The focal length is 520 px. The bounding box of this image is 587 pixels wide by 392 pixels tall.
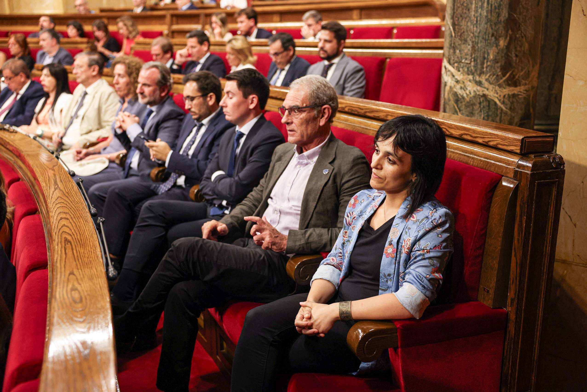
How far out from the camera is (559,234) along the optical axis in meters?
1.36

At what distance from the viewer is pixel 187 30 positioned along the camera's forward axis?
20.1 feet

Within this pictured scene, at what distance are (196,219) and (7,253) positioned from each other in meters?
0.66

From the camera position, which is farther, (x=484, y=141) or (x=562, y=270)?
(x=562, y=270)

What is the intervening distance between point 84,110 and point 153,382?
1.95 meters

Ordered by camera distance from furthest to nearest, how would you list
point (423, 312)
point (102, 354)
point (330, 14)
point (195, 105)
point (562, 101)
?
point (330, 14), point (195, 105), point (562, 101), point (423, 312), point (102, 354)

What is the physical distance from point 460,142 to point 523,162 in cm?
20

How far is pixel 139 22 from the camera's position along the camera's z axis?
6.87 metres

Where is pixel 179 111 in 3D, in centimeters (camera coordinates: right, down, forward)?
(-53, -39, 239)

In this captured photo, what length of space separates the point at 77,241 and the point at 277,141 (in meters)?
1.00

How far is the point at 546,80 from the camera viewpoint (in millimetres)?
1694

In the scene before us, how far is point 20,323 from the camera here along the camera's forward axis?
763 mm

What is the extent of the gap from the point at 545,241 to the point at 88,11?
8523 mm

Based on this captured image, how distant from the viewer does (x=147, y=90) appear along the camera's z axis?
8.00 feet

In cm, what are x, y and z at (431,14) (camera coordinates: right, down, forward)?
(117, -155, 440)

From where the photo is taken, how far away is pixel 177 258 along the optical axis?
1.36 metres

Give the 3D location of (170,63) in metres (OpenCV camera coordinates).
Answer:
(-1.04, -1.12, 4.38)

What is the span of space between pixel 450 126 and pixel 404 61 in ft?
5.31

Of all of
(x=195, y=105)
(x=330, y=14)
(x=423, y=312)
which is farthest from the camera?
(x=330, y=14)

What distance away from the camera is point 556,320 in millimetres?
1374

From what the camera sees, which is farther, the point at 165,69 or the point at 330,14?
the point at 330,14

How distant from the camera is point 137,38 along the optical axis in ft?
18.2
